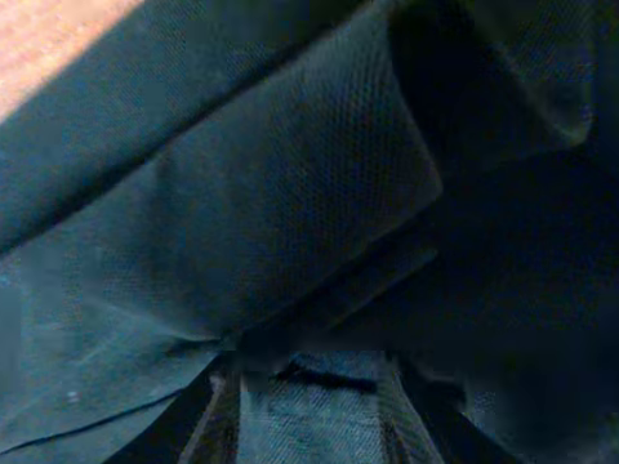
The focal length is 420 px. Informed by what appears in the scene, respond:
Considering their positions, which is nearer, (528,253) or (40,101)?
(528,253)

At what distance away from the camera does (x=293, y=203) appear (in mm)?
109

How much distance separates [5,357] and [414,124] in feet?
0.516

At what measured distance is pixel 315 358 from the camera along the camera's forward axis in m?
0.117

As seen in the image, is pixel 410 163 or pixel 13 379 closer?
pixel 410 163

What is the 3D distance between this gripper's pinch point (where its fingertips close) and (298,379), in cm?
2.4

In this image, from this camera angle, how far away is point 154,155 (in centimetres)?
12.2

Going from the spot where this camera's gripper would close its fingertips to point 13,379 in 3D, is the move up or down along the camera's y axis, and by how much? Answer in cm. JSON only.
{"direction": "down", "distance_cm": 1.8}

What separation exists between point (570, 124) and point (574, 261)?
0.031 meters

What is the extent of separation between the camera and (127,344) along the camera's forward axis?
133 mm

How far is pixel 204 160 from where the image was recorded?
11.5 centimetres

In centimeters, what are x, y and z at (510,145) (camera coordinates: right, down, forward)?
(4.7, -2.0, 9.7)

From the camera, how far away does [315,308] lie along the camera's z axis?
11.6 cm

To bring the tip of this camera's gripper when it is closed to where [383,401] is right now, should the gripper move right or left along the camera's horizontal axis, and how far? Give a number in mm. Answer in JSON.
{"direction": "right", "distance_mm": 17}

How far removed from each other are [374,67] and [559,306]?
0.234 feet

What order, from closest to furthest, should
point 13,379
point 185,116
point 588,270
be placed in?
point 588,270 < point 185,116 < point 13,379

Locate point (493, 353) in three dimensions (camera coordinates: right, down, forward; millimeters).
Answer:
(46, 30, 104)

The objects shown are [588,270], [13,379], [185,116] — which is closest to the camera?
[588,270]

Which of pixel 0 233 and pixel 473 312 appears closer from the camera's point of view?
pixel 473 312

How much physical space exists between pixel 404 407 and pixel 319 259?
49 mm

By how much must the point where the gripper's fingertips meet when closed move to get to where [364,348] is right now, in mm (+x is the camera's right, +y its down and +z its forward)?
(16, -3, 18)

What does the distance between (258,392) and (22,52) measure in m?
0.122

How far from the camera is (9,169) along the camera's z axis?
0.132 metres

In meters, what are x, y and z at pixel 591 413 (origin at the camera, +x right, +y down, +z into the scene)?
(0.068, 0.044, 0.101)

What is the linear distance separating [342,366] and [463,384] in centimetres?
3.1

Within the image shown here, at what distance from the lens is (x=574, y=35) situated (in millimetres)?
89

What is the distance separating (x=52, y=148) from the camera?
0.128m
